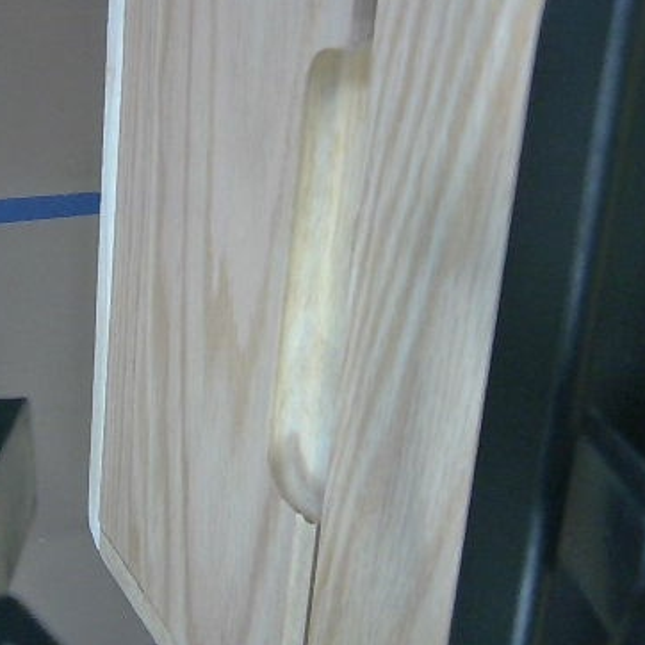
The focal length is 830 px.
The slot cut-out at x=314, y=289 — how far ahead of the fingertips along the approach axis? ~2.7 inches
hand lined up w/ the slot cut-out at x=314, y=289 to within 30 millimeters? yes
